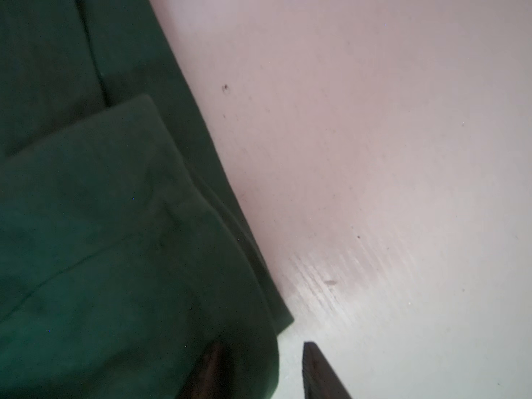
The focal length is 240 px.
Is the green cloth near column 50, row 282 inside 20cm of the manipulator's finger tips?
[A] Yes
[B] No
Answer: A
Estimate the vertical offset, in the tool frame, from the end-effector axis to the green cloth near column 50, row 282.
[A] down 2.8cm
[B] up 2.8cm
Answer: B
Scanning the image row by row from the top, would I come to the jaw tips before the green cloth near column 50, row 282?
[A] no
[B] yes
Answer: A
